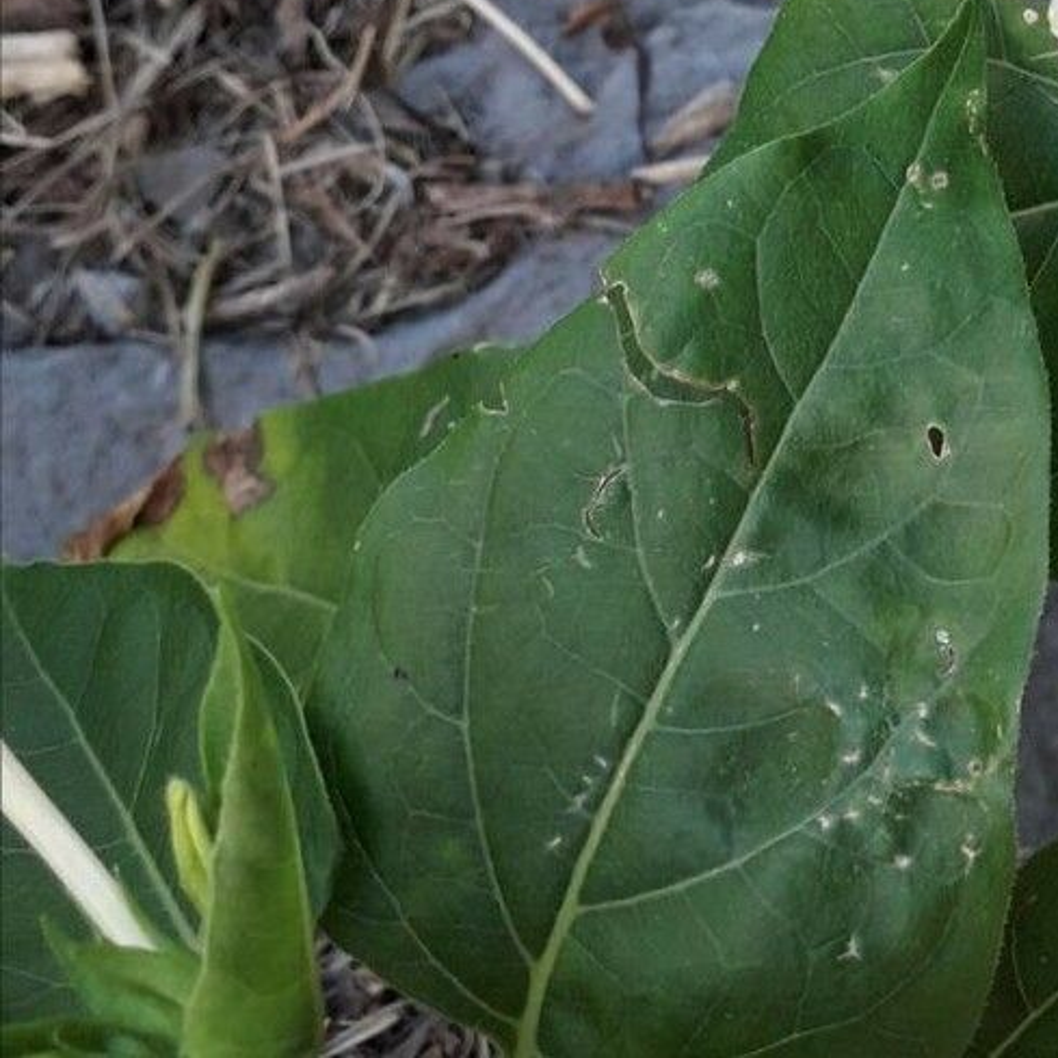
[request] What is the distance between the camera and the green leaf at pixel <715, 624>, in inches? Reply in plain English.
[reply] The camera is separated from the green leaf at pixel <715, 624> by 8.6 inches.
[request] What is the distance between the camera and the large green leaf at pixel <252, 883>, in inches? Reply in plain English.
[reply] The camera is separated from the large green leaf at pixel <252, 883> by 7.9 inches.
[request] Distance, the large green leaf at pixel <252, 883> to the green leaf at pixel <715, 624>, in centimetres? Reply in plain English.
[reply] distance from the large green leaf at pixel <252, 883> to the green leaf at pixel <715, 624> is roughly 4.2 centimetres
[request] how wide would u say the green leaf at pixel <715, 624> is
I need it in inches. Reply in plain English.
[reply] The span of the green leaf at pixel <715, 624> from edge to edge is 2.0 inches.
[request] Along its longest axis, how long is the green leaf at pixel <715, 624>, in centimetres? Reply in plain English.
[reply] The length of the green leaf at pixel <715, 624> is about 8.7 centimetres.
